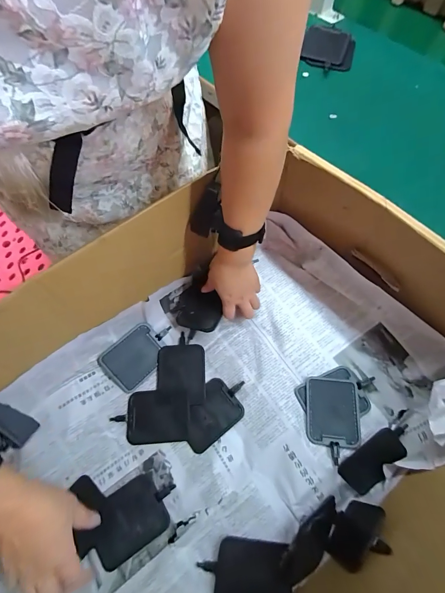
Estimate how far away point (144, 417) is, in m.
0.499
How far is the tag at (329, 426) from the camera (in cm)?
48.3
